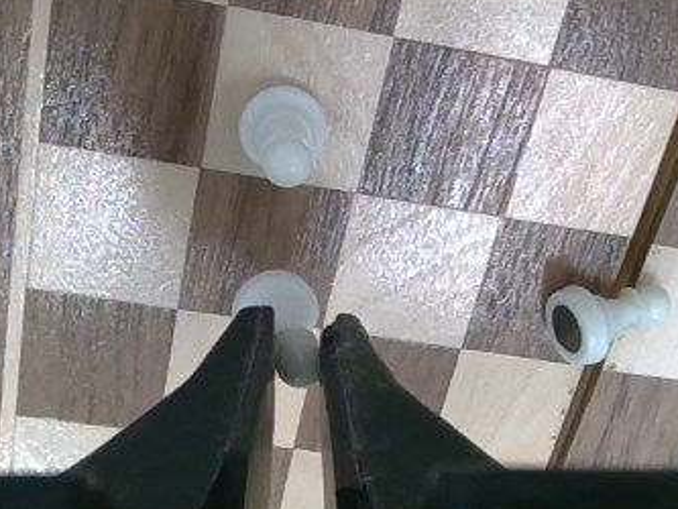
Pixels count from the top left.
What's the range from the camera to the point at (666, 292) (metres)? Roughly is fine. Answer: Approximately 0.19 metres.
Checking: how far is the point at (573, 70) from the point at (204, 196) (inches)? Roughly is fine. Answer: Approximately 3 inches.
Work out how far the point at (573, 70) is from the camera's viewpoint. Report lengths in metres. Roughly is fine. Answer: Approximately 0.16 metres.
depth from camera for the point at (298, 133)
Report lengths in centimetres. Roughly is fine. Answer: Approximately 15 centimetres.
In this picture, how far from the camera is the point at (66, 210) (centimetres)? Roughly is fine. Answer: Approximately 17 centimetres.
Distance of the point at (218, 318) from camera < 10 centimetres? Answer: No.
